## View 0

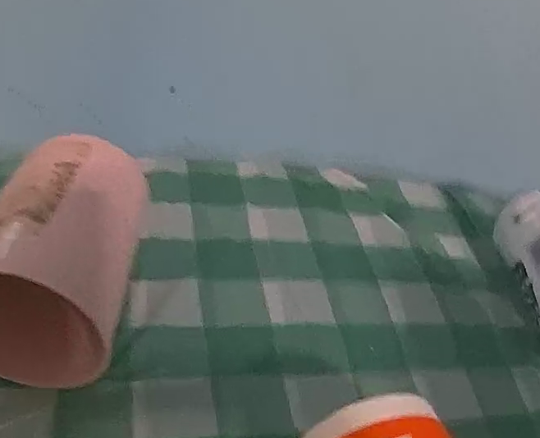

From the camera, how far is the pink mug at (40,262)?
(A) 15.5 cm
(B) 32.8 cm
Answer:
(A)
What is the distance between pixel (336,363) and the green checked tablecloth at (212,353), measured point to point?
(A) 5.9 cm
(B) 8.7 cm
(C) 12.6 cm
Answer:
(A)
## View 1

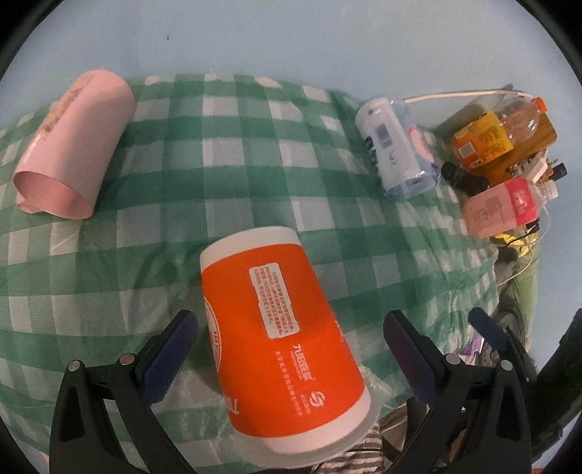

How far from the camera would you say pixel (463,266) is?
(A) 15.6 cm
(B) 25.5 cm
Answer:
(B)
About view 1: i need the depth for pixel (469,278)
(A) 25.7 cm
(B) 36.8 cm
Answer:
(A)
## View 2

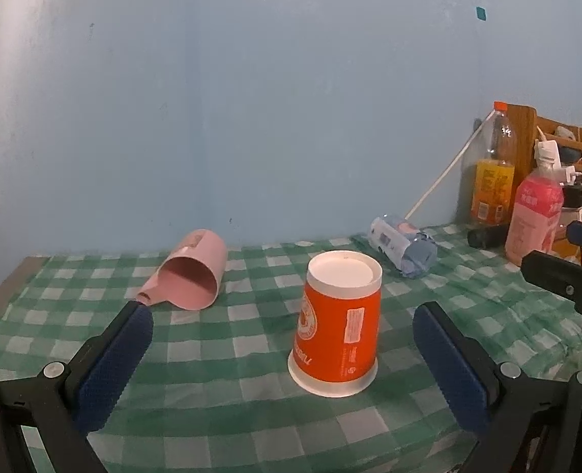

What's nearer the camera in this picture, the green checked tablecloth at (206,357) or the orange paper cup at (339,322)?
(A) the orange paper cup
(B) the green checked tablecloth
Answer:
(A)
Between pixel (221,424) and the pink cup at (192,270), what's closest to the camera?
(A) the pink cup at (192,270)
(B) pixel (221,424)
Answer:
(B)
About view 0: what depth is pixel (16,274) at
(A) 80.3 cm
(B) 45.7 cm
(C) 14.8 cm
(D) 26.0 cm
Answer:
(C)
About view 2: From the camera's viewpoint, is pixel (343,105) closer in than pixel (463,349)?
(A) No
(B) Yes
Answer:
(A)
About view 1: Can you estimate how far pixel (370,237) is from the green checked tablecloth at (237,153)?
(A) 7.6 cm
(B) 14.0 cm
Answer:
(B)
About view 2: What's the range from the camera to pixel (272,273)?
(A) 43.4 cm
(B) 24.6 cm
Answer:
(A)
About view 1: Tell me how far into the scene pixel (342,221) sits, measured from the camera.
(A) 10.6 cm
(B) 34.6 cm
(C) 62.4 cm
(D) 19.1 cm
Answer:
(D)
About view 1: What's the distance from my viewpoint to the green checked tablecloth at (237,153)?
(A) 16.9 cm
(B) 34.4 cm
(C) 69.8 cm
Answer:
(A)
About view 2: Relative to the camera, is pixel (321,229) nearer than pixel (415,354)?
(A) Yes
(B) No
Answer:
(B)
